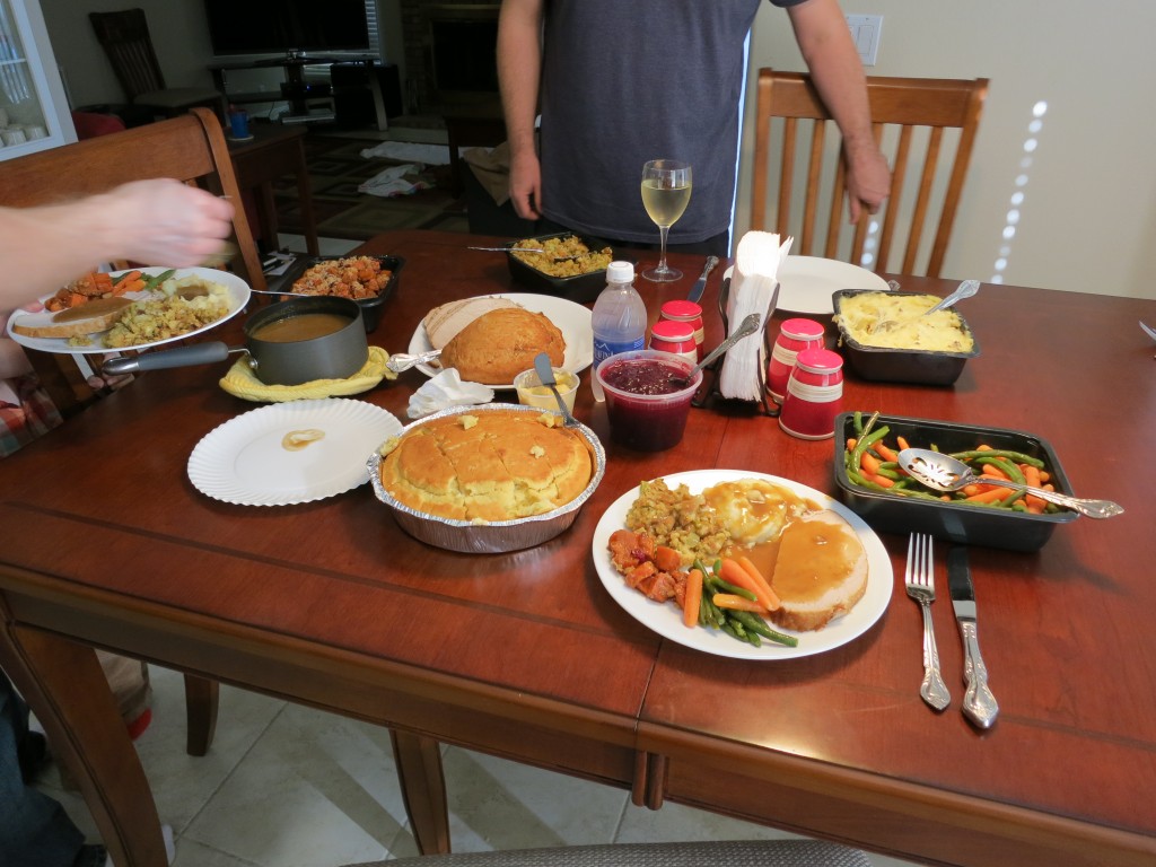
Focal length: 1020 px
The white dinner plate at pixel <719, 638> or the serving spoon at pixel <964, 474>: which one is nearer the camera?
1: the white dinner plate
2: the serving spoon
-> 1: the white dinner plate
Does the saucepan of gravy lie beyond 1800 mm of the camera?
1: Yes
2: No
-> 2: No
is the aluminum foil pan at pixel <495, 528> nearer to camera compared to the spot at <1113, 436>
1: No
2: Yes
-> 2: Yes
From the viewpoint of this shot, is the plate of food at pixel <763, 539> under 700 mm away?
1: No
2: Yes
-> 1: No
What is the Euclidean distance between the plate of food at pixel <763, 539> and the serving spoon at pixel <964, 474>?
1: 209 mm
2: 149 mm
-> 1: 209 mm
Does the spot at <572, 637> or the spot at <102, 528> sit farther from the camera?
1: the spot at <102, 528>
2: the spot at <572, 637>
-> 1: the spot at <102, 528>
Work out how far the black baking pan at pixel <944, 511> is from the camera's viewpoint.
1: 455 mm
2: 935 mm
-> 2: 935 mm
How far does the camera sit from the spot at <441, 392>?
1: 1939 mm
2: 3248 mm
3: 1158 mm
4: 5440 mm
-> 3: 1158 mm
